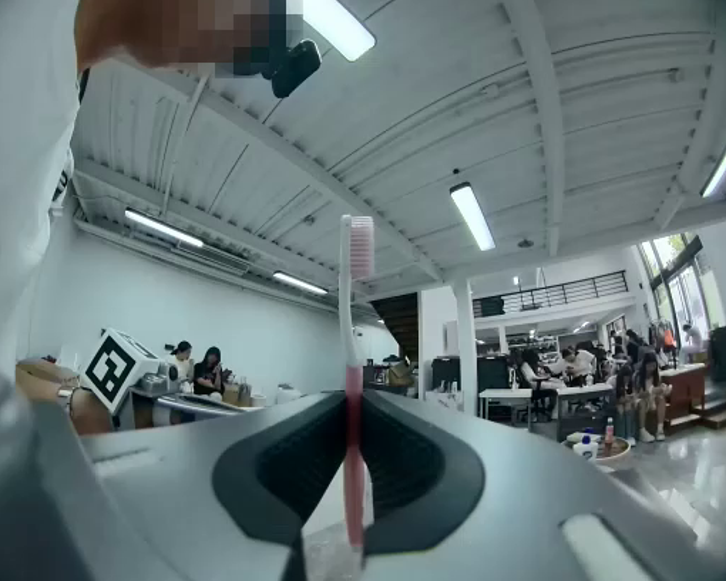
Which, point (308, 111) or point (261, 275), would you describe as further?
point (261, 275)

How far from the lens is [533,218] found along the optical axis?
2263mm

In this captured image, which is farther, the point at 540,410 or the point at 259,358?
the point at 259,358

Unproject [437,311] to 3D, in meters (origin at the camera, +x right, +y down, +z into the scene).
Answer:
(1.668, 0.459, 4.650)

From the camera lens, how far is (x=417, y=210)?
238.7 cm

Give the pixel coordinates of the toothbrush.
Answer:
(355, 358)

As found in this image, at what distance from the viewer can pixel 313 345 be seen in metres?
5.396

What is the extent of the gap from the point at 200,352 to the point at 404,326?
176.90 inches

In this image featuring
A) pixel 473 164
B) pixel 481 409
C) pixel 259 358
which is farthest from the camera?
pixel 259 358

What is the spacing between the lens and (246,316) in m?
4.283

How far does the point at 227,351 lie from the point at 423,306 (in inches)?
160.67

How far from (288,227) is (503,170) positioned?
2.643 metres

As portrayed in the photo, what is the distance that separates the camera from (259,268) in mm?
3980

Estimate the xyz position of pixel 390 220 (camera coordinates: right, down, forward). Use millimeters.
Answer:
(347, -878, 2595)

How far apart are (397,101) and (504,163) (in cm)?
112.6

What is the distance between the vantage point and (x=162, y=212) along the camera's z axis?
6.849 feet

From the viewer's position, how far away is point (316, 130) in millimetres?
1487

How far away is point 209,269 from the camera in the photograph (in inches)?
137.98
